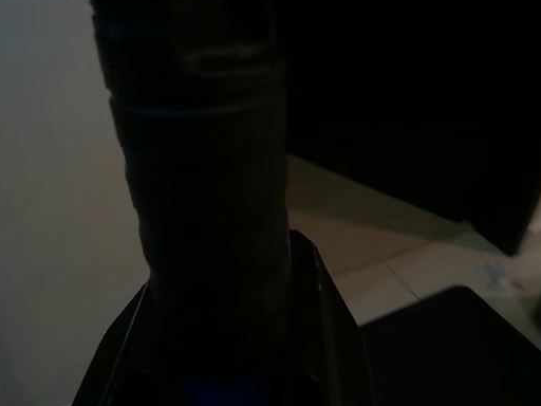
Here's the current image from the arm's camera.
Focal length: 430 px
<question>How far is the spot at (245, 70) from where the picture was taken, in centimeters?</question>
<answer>6.3 cm</answer>
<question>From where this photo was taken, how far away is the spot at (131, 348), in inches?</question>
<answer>2.6 in</answer>
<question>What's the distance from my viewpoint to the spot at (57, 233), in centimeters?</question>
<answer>50.8 cm</answer>
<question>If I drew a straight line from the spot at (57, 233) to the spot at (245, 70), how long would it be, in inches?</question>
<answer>20.1 in</answer>
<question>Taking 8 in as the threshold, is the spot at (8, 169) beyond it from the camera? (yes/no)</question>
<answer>yes</answer>
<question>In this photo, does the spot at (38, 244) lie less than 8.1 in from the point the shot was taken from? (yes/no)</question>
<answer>no</answer>
